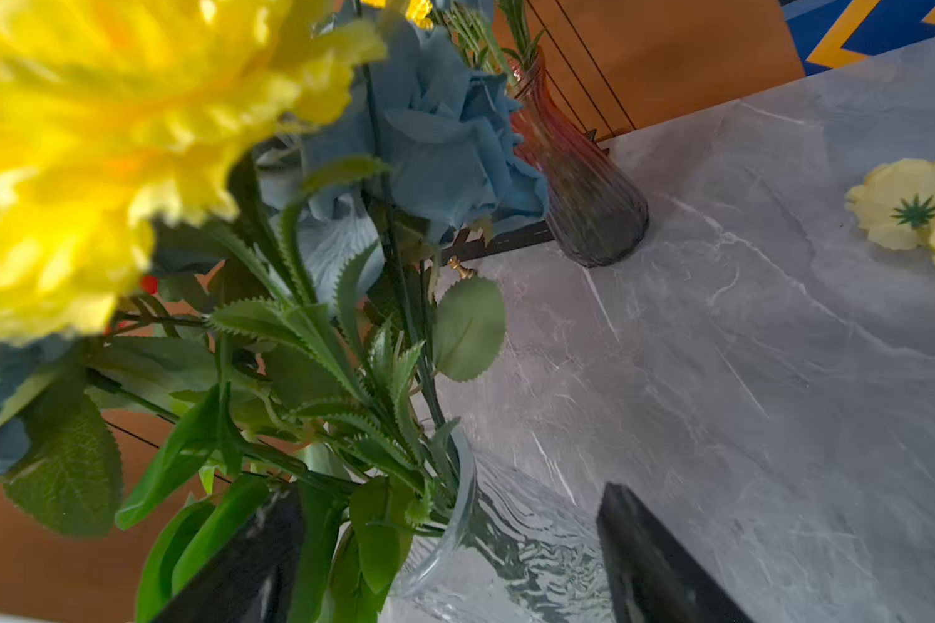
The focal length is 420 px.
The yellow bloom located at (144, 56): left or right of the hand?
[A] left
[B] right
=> A
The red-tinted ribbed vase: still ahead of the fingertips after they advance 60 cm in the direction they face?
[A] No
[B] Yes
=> A
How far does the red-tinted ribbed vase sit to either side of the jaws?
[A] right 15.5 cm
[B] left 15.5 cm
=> A
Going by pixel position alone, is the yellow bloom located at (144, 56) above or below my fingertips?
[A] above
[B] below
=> A
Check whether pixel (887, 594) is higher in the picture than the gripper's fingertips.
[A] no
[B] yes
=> A
